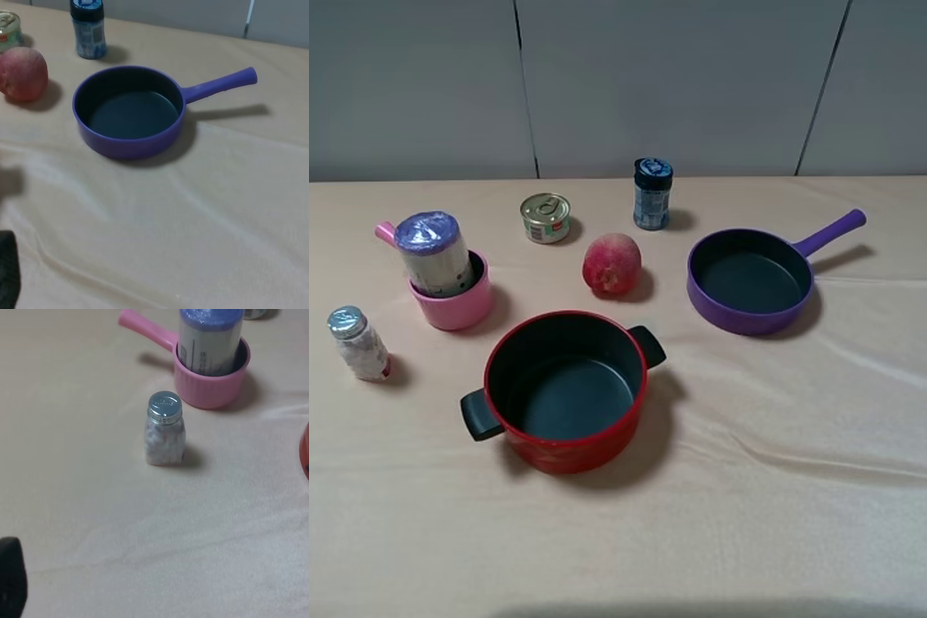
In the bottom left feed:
The approach depth from the fingertips to the saucepan at <213, 382> is about 30.2 cm.
With respect to the gripper tips, the lateral displacement of the canister at <210, 338> is 4.8 cm right.
The in-plane displacement between the gripper axis and the saucepan at <213, 382> amounts to 5.8 cm right and 0.9 cm up.
The along-axis distance from the fingertips to the canister at <210, 338> works out to 28.3 cm.
From the wrist cam's viewpoint, getting the tool on the canister at <210, 338> means going up.
